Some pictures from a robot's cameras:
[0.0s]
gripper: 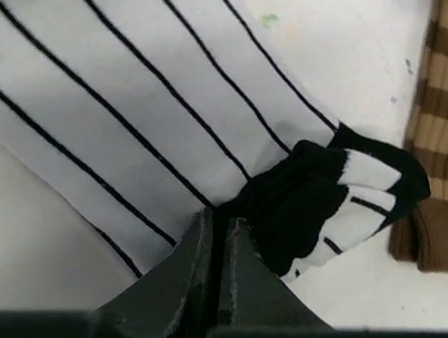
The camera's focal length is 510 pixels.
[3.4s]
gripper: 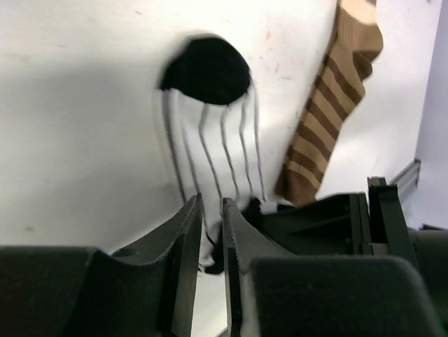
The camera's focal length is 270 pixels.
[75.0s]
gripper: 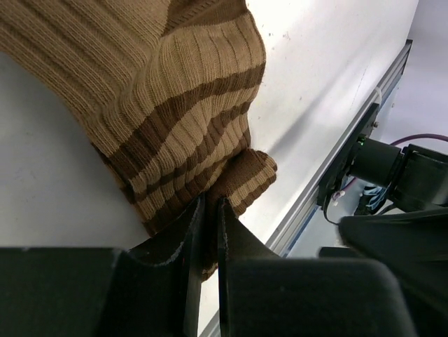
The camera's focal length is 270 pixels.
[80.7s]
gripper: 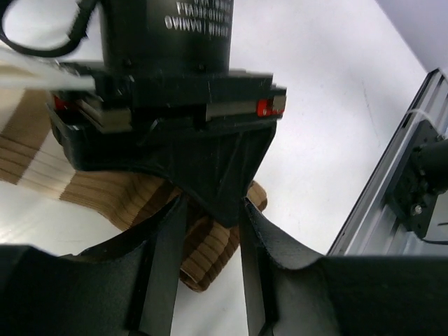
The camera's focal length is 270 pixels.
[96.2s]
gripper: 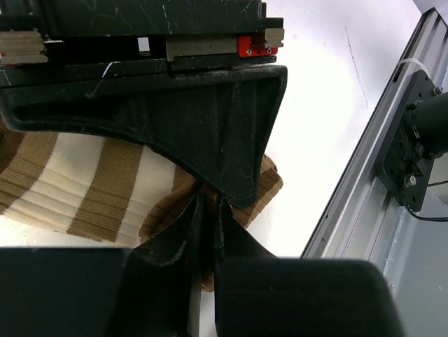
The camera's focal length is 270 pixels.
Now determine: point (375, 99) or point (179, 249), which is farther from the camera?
point (375, 99)
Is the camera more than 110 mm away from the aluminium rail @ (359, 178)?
yes
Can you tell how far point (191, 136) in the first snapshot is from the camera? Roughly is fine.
about 149 mm
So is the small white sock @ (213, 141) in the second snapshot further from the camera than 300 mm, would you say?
no
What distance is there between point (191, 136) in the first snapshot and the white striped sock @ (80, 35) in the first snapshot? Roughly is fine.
about 41 mm
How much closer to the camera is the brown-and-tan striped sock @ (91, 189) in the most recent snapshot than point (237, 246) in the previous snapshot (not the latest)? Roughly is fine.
49 mm
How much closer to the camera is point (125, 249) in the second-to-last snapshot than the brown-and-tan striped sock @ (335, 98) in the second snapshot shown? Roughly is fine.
210 mm
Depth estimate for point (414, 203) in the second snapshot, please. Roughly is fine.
about 678 mm
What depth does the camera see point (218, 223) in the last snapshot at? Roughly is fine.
about 103 mm
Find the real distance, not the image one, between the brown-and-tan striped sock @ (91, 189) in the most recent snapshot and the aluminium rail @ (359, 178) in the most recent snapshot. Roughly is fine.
about 230 mm
